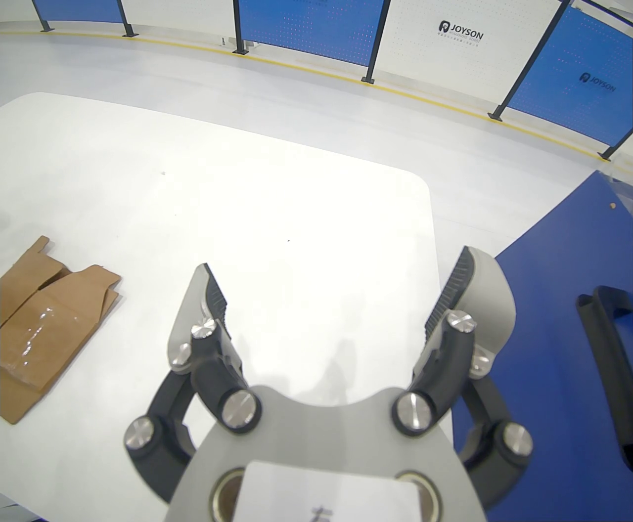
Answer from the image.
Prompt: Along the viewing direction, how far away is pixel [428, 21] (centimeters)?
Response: The distance from the camera to pixel [428, 21] is 210.9 centimeters.

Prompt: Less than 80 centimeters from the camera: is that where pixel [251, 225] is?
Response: yes

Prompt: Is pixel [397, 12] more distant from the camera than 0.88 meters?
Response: yes

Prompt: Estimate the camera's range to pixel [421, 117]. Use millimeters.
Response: Pixel [421, 117] is at a depth of 2354 millimeters.

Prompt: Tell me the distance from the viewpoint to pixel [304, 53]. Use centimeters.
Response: The distance between the lens and pixel [304, 53] is 256.6 centimeters.

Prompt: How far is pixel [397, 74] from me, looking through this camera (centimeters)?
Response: Pixel [397, 74] lies at roughly 255.0 centimeters from the camera.

